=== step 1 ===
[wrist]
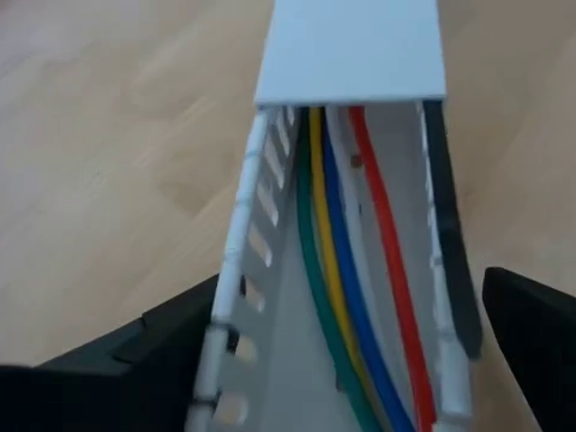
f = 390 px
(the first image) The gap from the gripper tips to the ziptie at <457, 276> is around 3.2 centimetres.
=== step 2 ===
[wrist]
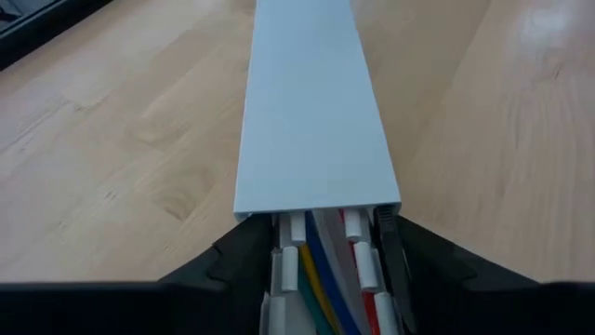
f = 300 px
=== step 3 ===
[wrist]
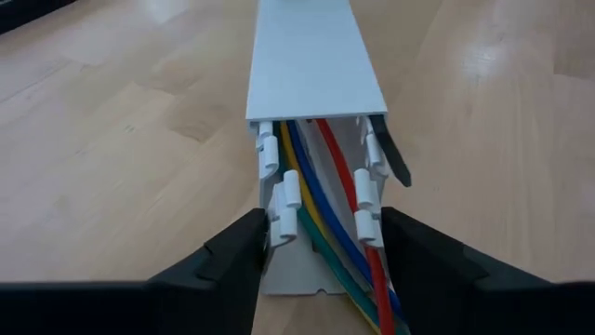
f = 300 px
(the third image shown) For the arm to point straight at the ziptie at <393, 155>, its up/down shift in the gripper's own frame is 2.7 centimetres up.
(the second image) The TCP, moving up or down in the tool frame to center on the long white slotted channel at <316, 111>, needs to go 3.6 centimetres up.
